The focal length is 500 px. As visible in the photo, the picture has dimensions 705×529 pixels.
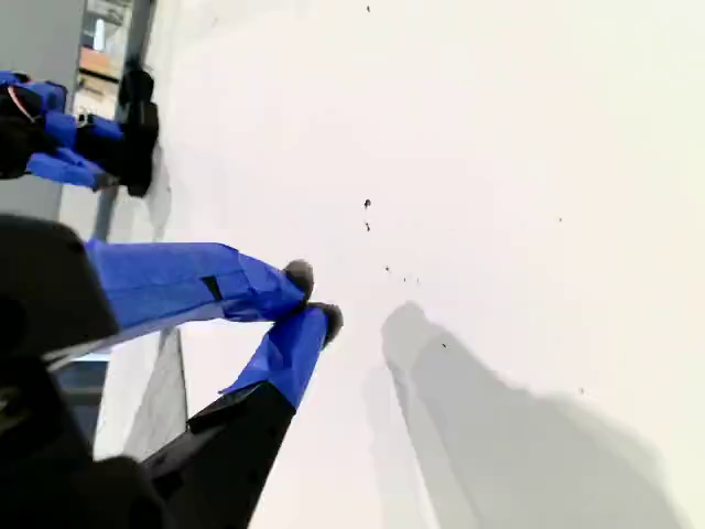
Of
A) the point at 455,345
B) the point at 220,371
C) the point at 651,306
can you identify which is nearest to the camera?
the point at 651,306

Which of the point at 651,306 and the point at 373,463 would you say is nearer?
the point at 651,306

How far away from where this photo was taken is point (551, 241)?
0.347 feet

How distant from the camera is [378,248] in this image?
15.2 centimetres

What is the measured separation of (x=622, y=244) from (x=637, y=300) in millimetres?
11

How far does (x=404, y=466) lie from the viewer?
0.132 metres

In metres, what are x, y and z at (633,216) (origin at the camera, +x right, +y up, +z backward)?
(0.051, 0.009, -0.092)

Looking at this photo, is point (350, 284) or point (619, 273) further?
point (350, 284)

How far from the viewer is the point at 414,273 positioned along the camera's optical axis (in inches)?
5.41

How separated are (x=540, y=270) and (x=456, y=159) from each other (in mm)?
41

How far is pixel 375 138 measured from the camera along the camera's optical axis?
0.540 ft

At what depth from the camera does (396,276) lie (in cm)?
14.3

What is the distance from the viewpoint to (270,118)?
240 millimetres

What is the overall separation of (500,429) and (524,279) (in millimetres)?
33

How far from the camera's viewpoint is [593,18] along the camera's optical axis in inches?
4.10

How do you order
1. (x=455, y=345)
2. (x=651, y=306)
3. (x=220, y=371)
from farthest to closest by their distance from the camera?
1. (x=220, y=371)
2. (x=455, y=345)
3. (x=651, y=306)

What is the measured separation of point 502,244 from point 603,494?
0.054 m

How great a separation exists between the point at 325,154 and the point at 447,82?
63 millimetres

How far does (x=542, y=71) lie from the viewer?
11.3cm

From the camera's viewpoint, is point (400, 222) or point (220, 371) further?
point (220, 371)

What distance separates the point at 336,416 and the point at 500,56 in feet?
0.370

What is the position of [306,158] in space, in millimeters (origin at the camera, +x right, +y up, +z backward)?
(-20, 43, -203)

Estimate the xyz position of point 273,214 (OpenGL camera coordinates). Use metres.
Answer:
(-0.037, 0.022, -0.220)
